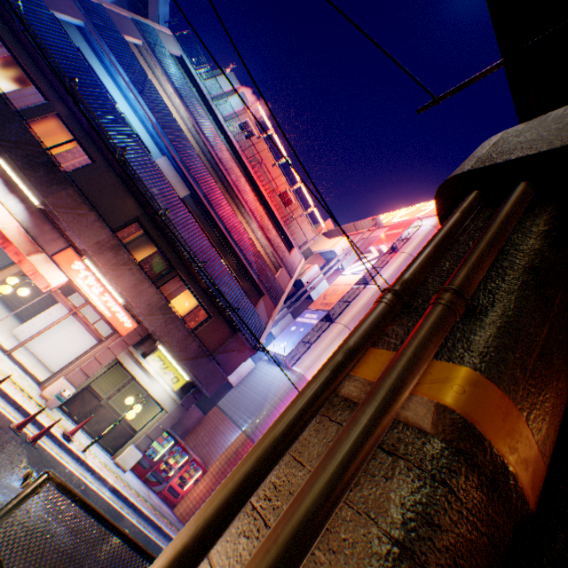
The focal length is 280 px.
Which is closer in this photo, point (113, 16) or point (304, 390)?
point (304, 390)

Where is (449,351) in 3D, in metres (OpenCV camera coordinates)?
(1.20, 0.49, 2.06)

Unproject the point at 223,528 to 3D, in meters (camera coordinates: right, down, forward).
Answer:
(-0.36, 1.44, 1.68)

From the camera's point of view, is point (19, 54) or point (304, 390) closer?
point (304, 390)

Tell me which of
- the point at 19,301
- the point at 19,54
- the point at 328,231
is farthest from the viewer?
the point at 328,231

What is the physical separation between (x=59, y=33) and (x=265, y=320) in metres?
15.0

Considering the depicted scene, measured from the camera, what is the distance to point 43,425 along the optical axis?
9.22m

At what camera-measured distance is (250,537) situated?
181cm

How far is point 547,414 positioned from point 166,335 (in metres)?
12.2

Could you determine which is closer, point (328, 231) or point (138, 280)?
point (138, 280)

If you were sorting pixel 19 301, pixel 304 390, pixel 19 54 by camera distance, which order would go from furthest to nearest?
1. pixel 19 301
2. pixel 19 54
3. pixel 304 390

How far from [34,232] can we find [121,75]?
329 inches

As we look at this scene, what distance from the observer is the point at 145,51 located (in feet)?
53.5

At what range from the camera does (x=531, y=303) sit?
2.18 meters

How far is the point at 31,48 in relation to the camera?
1039 centimetres

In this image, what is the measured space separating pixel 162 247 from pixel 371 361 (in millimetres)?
12893

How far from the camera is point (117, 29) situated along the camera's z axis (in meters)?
14.1

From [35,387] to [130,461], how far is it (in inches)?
188

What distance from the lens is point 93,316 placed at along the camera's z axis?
14312mm

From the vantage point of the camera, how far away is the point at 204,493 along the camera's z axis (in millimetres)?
13695

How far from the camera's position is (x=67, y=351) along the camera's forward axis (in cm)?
1370

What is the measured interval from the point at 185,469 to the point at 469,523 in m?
15.8

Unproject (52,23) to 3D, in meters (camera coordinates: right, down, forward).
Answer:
(-8.95, -10.08, 10.99)
